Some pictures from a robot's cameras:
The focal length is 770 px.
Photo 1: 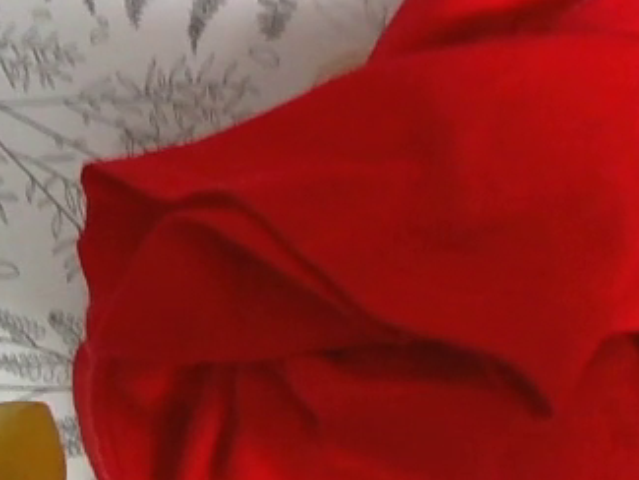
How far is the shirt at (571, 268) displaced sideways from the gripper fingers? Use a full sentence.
Relative to the jaws, the side-to-side position of the shirt at (571, 268) is 0.030 m right.
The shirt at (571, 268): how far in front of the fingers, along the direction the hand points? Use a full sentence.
For the fingertips to be even with the shirt at (571, 268), the arm must advance 0.065 m.
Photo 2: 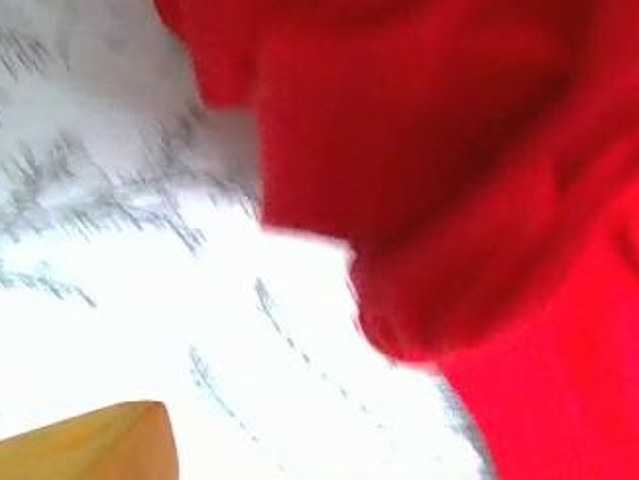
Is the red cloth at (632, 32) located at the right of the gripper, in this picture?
yes
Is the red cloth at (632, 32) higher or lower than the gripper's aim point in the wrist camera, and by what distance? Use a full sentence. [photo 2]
To line the gripper up with the red cloth at (632, 32) in its own frame, it must move 0.033 m up.
